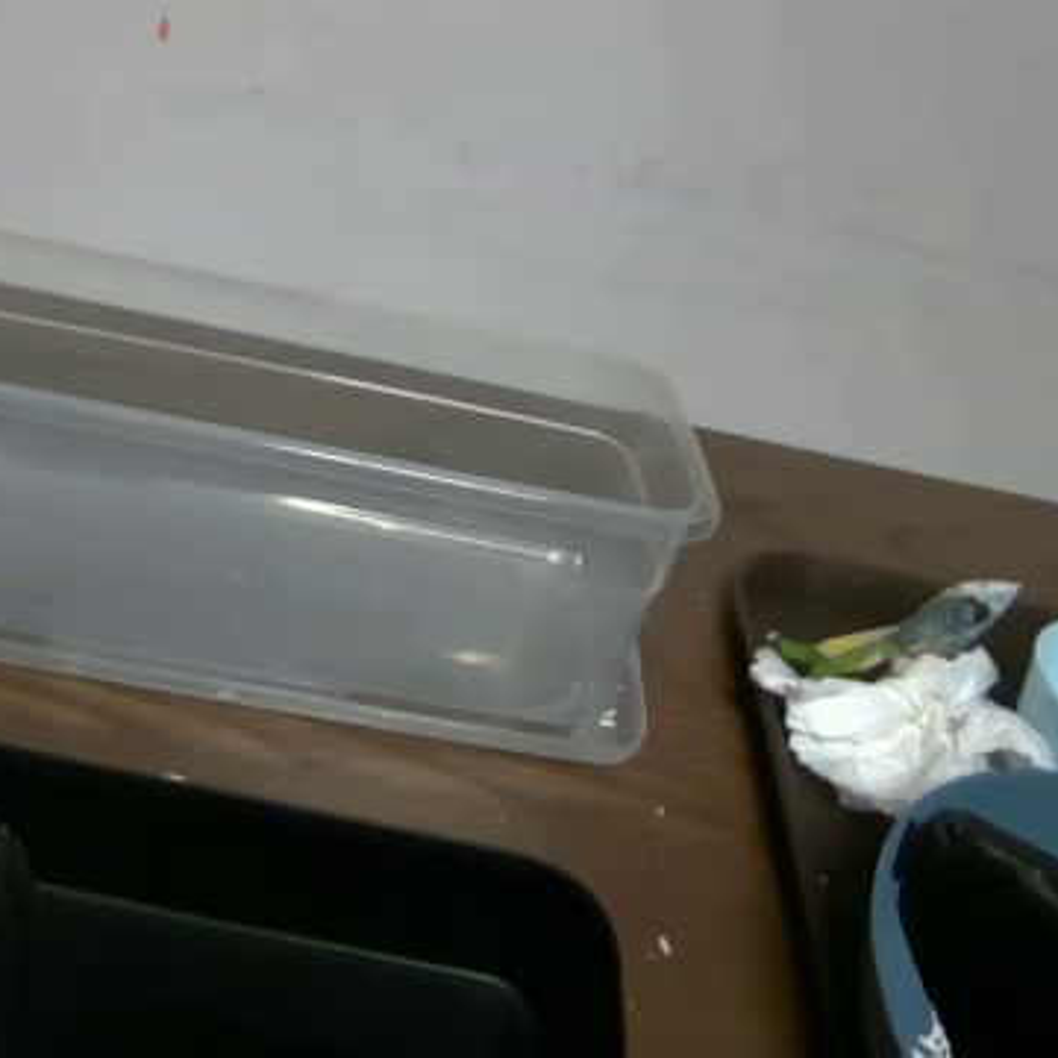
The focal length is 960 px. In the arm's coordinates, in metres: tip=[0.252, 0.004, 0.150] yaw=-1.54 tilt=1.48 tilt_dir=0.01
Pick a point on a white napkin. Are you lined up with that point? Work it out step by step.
White napkin: at (894, 736)
Going straight down, the gripper lands: below the picture
Offset right in the picture ≈ 0.192 m
Offset up in the picture ≈ 0.194 m
Picture right, in the arm's axes = (cos(yaw), sin(yaw)) = (cos(-1.54), sin(-1.54)) = (0.031, -1.000)
Picture up, in the arm's axes = (-sin(yaw), cos(yaw)) = (1.000, 0.031)
Move = offset right · picture right + offset up · picture up = 0.192 · (0.031, -1.000) + 0.194 · (1.000, 0.031) = (0.200, -0.186) m
Target = tip + move = (0.252, 0.004) + (0.200, -0.186) = (0.452, -0.182) m
Length of the move = √(0.200² + (-0.186)²) = 0.273 m
Lined up (within 0.02 m)? 0.273 ≥ 0.02, so no
